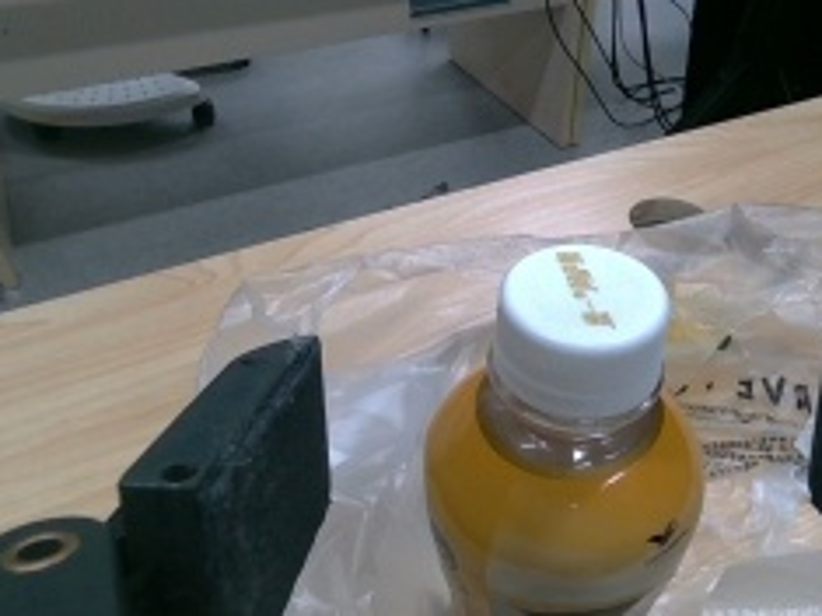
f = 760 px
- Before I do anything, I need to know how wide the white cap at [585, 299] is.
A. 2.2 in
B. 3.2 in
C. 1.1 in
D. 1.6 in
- C.
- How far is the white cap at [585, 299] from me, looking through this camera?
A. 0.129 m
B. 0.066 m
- A.
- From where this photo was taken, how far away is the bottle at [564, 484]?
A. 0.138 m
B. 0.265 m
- A.
